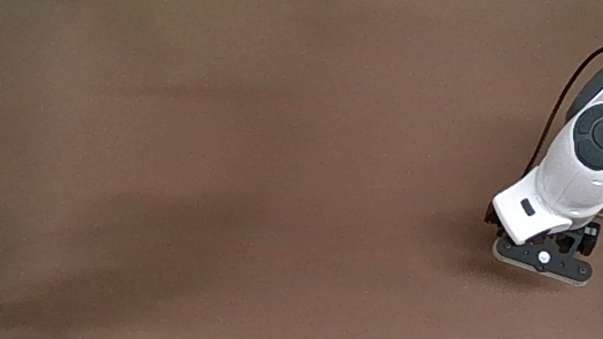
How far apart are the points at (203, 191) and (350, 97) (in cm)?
27.3
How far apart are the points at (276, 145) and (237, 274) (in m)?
0.211
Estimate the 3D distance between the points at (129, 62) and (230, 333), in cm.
48.0
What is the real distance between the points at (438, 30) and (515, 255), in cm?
48.3
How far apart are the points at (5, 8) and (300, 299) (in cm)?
70.7
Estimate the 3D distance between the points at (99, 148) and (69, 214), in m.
0.112
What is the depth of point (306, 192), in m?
1.132
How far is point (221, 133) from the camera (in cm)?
116.6
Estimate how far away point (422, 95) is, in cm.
118.5
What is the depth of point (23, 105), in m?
1.179
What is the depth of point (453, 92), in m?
1.184
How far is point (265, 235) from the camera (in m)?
1.111
